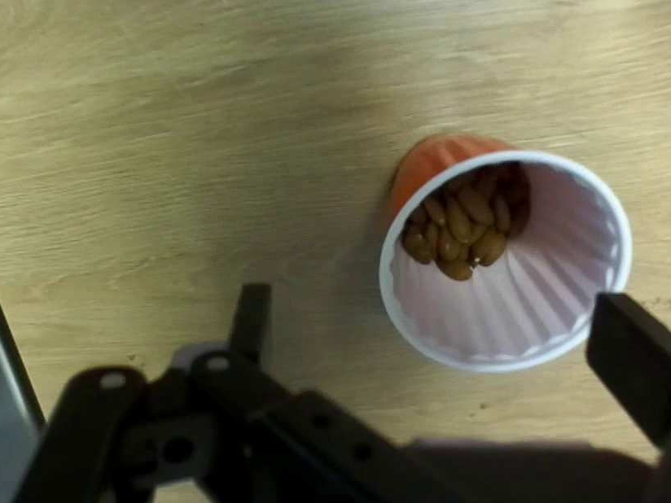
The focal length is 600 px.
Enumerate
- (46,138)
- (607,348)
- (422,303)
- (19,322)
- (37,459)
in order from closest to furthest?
(37,459), (607,348), (422,303), (46,138), (19,322)

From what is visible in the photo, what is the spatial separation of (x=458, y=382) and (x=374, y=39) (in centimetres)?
23.1

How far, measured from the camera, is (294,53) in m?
0.319

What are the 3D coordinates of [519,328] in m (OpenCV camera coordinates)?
(0.086, 0.036, 0.285)

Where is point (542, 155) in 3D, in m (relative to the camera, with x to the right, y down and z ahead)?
(0.079, -0.036, 0.232)

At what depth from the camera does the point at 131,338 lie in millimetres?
391

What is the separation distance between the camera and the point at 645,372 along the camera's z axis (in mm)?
137

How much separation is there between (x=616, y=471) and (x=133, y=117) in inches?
12.00

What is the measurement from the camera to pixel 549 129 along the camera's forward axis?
0.340 metres

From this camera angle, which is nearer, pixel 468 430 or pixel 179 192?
pixel 179 192

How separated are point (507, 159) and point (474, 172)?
0.083 m

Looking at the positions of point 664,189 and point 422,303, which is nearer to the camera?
point 422,303

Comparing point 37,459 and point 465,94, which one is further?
point 465,94

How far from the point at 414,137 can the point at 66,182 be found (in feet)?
0.671

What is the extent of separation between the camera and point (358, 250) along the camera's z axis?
0.367 meters

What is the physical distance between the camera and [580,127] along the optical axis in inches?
13.36

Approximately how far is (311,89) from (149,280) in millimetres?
157

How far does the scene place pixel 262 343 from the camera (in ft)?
0.428

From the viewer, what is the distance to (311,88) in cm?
32.7

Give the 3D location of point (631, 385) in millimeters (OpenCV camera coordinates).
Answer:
(69, 31, 143)

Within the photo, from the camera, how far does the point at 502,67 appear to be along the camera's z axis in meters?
0.325

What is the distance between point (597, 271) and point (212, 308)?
228 millimetres

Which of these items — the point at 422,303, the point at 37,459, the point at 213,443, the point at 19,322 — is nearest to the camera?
the point at 37,459
